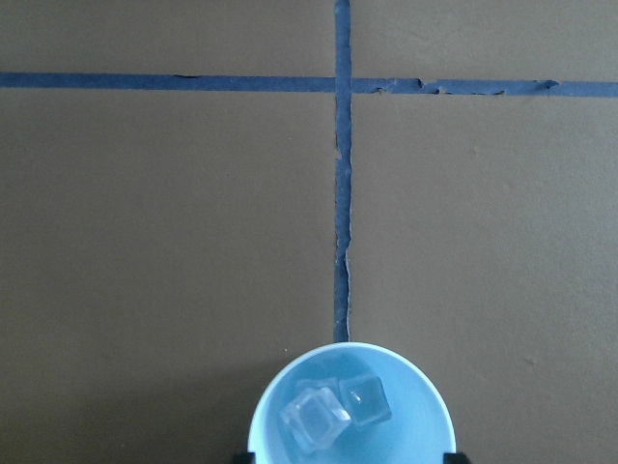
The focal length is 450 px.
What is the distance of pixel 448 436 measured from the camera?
16.7 cm

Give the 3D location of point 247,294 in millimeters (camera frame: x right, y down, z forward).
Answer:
(-36, 37, 256)

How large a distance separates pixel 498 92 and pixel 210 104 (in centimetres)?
17.8

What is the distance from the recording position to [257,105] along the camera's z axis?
27.3 cm

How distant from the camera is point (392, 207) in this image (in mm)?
265

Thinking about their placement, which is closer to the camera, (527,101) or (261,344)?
(261,344)

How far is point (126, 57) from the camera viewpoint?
27.6 centimetres

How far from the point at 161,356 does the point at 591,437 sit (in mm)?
244

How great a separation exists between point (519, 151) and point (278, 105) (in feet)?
0.490

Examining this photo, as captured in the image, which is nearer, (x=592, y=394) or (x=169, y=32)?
(x=592, y=394)

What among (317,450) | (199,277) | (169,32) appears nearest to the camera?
(317,450)

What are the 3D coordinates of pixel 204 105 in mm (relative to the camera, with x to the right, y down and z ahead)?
(-65, -76, 272)

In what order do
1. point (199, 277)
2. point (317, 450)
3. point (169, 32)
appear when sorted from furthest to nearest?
point (169, 32)
point (199, 277)
point (317, 450)

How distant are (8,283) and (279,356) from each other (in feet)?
0.528

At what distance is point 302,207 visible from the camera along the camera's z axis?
10.39 inches

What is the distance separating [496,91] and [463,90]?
0.020 meters

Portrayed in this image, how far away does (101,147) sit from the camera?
10.53 inches

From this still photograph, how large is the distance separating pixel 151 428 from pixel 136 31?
23.7 centimetres

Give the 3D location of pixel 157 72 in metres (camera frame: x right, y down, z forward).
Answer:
(-0.094, -0.098, 0.275)

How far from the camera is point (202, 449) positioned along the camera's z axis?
9.56 inches

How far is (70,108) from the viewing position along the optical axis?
271 mm

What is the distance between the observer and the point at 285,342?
0.827 feet

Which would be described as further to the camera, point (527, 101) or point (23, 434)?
point (527, 101)
